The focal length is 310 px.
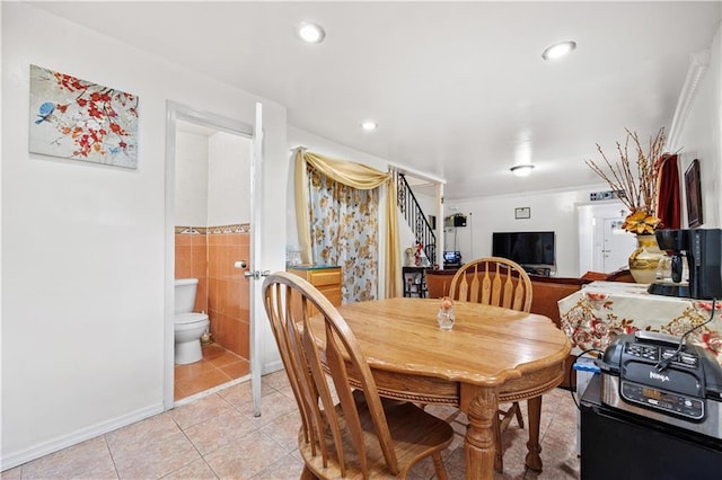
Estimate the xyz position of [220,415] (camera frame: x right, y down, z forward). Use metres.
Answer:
(-0.88, 1.10, 1.95)

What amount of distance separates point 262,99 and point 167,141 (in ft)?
2.84

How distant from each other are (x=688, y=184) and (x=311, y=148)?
3.36 m

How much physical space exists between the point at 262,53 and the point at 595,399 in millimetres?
2363

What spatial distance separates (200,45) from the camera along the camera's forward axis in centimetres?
186

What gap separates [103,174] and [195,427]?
1555 millimetres

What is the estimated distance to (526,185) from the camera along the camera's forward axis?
243 inches

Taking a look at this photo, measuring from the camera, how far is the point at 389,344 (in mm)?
1075

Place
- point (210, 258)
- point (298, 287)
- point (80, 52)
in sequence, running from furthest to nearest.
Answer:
point (210, 258), point (80, 52), point (298, 287)

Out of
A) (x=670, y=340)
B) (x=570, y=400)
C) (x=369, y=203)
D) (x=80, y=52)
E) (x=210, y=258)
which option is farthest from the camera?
(x=369, y=203)

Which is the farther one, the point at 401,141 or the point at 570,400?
the point at 401,141

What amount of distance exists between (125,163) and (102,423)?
1.49 meters

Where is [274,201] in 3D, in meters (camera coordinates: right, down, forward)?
(-0.73, -0.33, 2.63)

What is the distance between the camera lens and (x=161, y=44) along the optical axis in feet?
6.08

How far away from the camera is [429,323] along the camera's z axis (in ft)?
4.46

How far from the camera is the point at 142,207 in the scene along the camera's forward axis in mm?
1899

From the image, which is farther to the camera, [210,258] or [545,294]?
[210,258]

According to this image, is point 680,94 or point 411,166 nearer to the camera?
point 680,94

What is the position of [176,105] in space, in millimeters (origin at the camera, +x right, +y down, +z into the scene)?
(-1221, -892, 2053)

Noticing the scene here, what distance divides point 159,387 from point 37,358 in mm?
630

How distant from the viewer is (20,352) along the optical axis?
1521mm

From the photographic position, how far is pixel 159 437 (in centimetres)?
171

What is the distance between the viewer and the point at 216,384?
2344 mm
